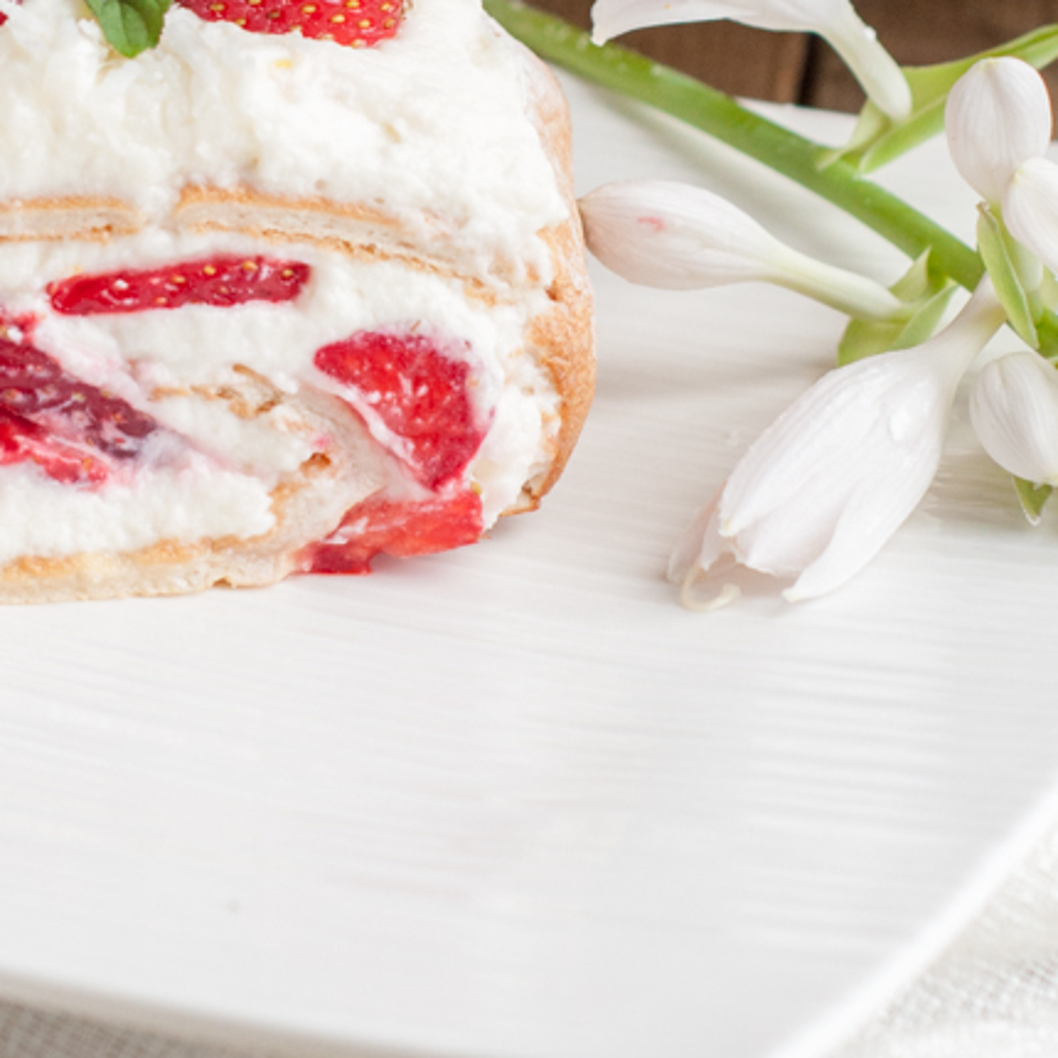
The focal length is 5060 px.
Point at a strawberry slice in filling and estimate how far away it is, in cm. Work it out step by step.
Pixel: (183, 286)
Edges: (47, 298), (306, 274)
Apparent size = sqrt((306 - 47)^2 + (298 - 274)^2) = 260 px
Physical size ≈ 2.6 cm
Distance = focal length * physical size / apparent size = 5060 * 2.6 / 260 = 50.6 cm
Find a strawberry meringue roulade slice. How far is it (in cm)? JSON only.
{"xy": [116, 252], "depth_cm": 50.1}
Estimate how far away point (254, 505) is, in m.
0.505
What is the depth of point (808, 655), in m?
0.482
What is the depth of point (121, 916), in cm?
45.0
